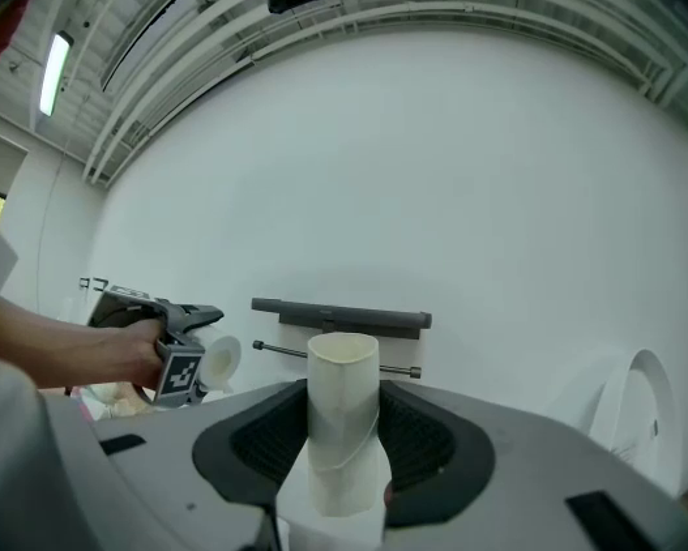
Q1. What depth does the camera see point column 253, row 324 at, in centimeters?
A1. 42.1 cm or so.

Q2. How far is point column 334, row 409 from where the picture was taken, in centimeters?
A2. 8.9 cm or so.

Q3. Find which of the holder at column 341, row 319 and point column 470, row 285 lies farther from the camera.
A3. Point column 470, row 285 is further away.

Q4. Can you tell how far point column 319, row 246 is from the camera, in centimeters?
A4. Looks like 42.4 cm.

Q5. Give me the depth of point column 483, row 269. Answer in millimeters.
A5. It's about 327 mm away.

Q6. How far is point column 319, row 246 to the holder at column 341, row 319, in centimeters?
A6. Roughly 20.0 cm.

